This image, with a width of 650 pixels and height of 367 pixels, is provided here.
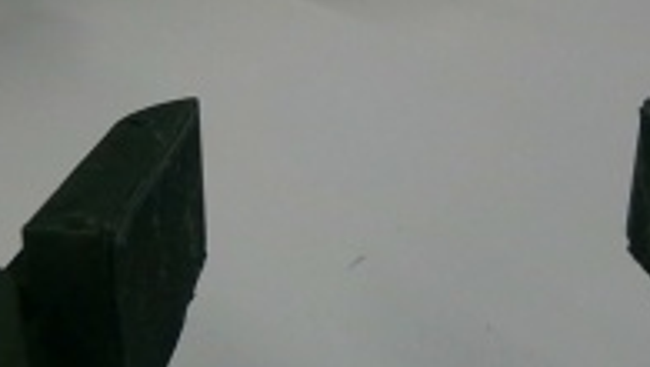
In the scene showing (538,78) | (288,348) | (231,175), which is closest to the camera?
(288,348)

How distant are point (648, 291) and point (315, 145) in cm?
11.7

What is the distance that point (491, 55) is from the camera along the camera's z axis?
302 mm

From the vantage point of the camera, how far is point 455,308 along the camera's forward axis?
20.5 cm

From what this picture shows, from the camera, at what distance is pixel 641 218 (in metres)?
0.101

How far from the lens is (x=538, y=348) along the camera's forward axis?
19.5 cm

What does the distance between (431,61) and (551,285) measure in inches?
4.68

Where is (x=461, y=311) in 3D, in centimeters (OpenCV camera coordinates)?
(3.8, 3.5, 20.4)

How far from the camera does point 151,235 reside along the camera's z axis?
0.078 metres

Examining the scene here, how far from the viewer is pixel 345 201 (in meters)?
0.235

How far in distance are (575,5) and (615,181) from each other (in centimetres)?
12.8

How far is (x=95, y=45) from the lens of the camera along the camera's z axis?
11.88 inches

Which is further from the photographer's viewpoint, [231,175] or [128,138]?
[231,175]

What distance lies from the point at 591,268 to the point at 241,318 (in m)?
0.103

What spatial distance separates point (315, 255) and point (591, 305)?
0.080 metres

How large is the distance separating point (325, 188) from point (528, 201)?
6.7 centimetres

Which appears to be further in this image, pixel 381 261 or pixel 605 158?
pixel 605 158

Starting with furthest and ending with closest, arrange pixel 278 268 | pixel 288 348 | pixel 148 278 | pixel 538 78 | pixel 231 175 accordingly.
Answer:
pixel 538 78 → pixel 231 175 → pixel 278 268 → pixel 288 348 → pixel 148 278

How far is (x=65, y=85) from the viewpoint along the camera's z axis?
11.02 inches

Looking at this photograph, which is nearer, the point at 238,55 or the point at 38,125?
the point at 38,125

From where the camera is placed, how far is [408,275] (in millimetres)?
213

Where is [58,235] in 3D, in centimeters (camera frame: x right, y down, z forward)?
(-2.4, 0.5, 6.8)

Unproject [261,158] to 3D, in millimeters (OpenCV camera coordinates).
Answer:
(-21, -9, 250)
